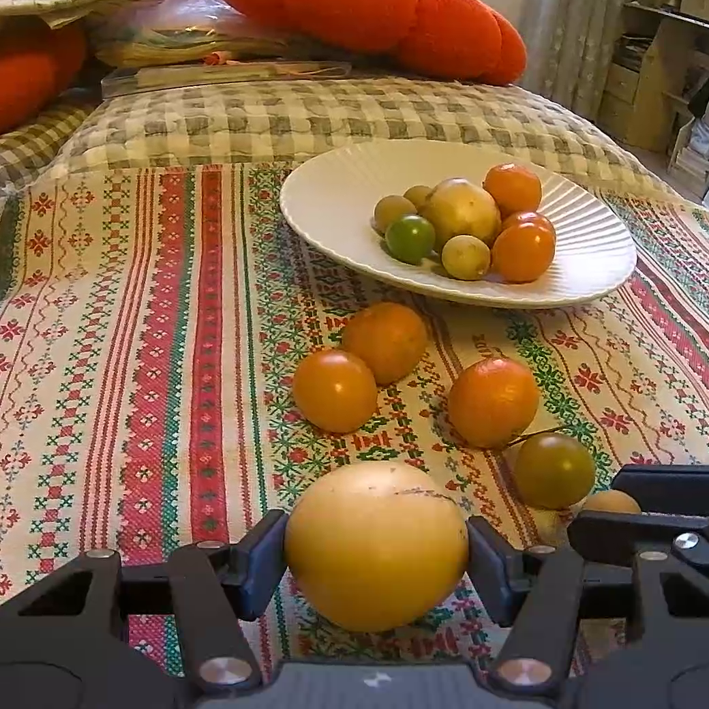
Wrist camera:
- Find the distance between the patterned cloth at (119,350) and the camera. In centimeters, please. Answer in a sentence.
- Along the camera's viewing axis, the patterned cloth at (119,350) is 24.0 centimeters out.
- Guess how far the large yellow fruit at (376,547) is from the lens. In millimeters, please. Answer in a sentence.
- Seen from the camera, the large yellow fruit at (376,547) lies at a depth of 122 millimeters.
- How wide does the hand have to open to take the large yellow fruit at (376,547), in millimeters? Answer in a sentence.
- From the image, the width of the large yellow fruit at (376,547) is estimated at 48 millimeters.
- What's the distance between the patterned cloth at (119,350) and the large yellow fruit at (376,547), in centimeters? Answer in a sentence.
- The distance of the patterned cloth at (119,350) from the large yellow fruit at (376,547) is about 19.0 centimeters.
